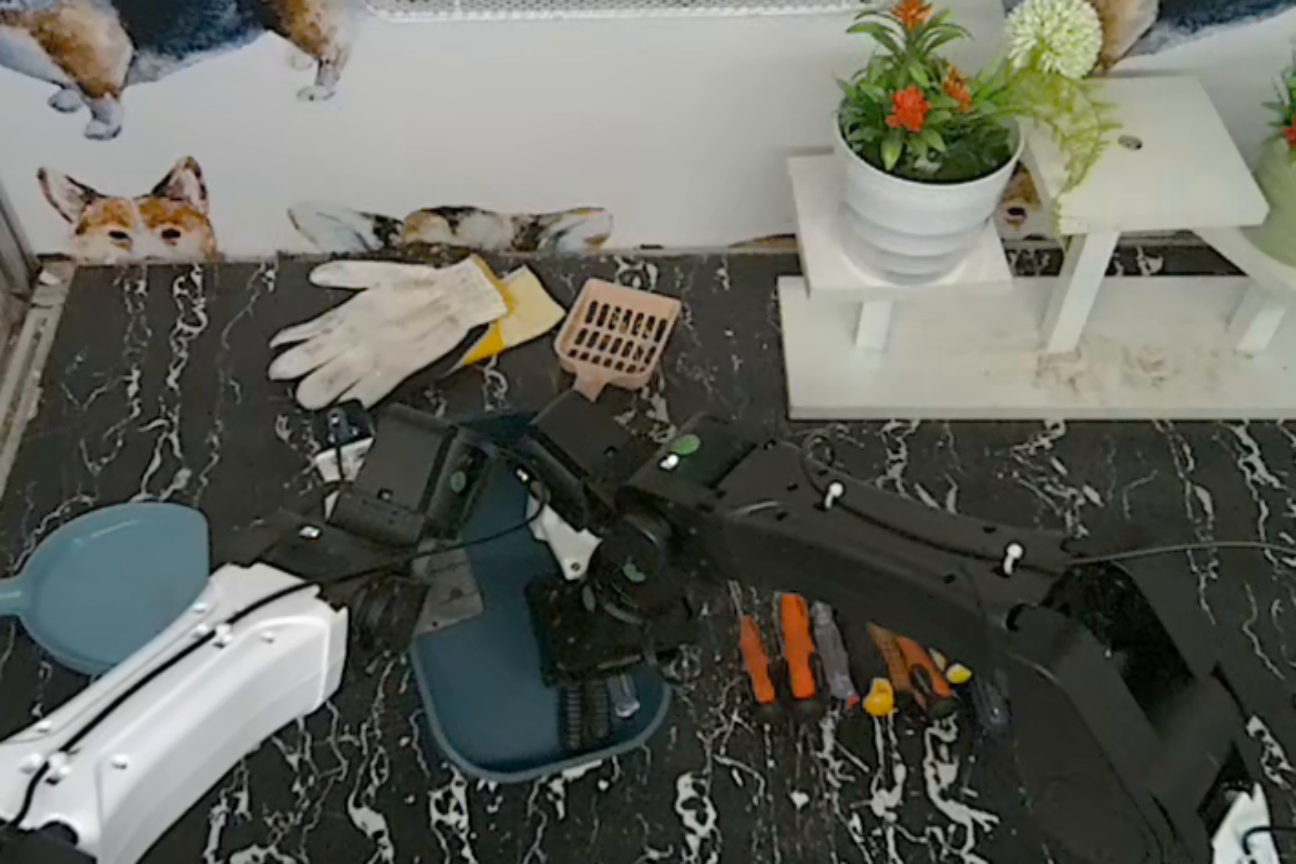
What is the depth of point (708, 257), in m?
1.240
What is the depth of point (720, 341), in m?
1.186
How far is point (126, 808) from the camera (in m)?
0.488
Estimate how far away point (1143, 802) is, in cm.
55.1
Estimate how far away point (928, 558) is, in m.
0.606
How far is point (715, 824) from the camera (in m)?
0.905
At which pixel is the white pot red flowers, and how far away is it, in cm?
(926, 144), 89.4 cm
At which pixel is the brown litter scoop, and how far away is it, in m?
(622, 338), 1.182 m
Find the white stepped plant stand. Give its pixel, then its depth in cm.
(1134, 268), 123.6 cm
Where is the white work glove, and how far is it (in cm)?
(396, 316), 117.5 cm
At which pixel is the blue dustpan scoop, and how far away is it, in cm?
(79, 589), 103.7 cm
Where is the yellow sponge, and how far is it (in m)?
(529, 305), 1.187 m
